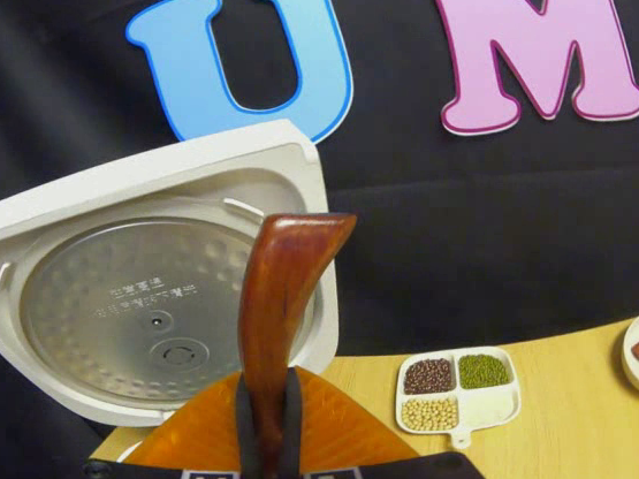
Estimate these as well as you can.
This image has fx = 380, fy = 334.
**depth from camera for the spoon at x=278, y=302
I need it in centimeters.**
The camera is 10.7 centimeters from the spoon at x=278, y=302.

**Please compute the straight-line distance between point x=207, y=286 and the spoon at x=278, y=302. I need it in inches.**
Approximately 4.3 inches.

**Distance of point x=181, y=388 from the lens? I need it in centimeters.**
The depth is 24.7 centimeters.

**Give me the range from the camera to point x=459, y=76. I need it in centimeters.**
Close to 41.9 centimeters.

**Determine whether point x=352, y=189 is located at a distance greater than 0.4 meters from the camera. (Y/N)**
Y.

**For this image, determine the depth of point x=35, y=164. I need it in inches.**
Around 18.3 inches.

